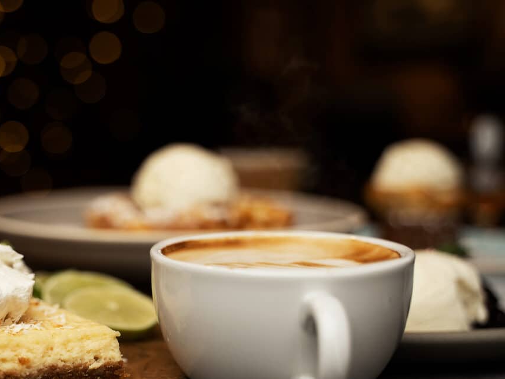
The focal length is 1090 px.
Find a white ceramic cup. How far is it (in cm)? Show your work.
Pixel: (282, 325)
Edges: (161, 326), (405, 322)
Apparent size = √((405 − 161)² + (326 − 322)²) = 244 px
True size ≈ 9.7 cm
Depth = focal length × true size ÷ apparent size = 1090 × 9.7 ÷ 244 = 43.3 cm
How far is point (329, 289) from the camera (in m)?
0.426
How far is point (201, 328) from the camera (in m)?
0.444
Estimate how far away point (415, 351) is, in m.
0.497
